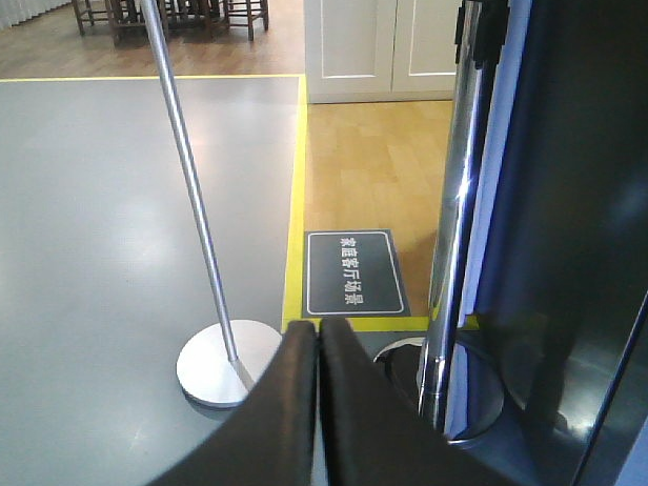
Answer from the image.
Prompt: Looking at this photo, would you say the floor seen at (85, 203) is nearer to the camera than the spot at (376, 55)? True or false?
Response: True.

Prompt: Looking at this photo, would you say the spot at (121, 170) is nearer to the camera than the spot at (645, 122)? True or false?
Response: False.

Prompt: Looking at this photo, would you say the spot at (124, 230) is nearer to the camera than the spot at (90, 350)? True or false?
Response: False.

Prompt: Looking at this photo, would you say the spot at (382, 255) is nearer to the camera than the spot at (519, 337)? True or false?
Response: False.

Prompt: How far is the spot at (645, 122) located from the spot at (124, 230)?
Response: 1.62 meters.

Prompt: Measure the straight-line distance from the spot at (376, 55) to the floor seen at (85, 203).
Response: 1.67 meters.

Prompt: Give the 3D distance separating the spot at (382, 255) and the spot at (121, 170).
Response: 1.25 meters.

